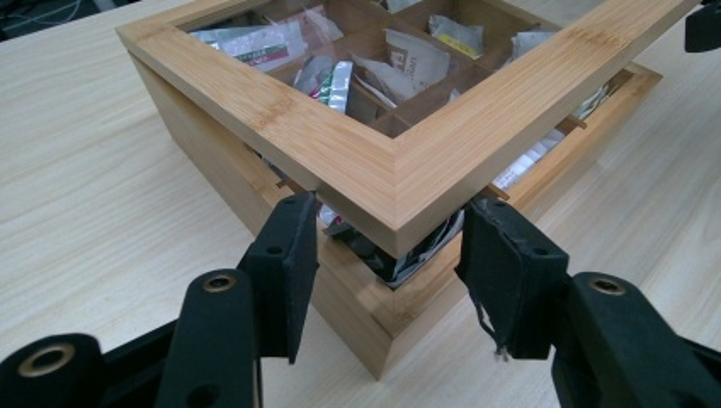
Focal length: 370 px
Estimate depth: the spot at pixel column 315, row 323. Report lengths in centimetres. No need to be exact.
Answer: 20 centimetres.
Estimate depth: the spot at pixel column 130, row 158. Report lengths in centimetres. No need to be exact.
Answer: 27 centimetres.
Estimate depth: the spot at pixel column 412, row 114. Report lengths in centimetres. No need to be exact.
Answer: 20 centimetres.
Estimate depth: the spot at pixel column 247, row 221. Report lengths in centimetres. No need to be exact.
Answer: 22 centimetres.
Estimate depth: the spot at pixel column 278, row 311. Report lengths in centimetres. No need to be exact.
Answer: 7 centimetres.
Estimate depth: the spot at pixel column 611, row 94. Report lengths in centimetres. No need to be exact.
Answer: 21 centimetres.
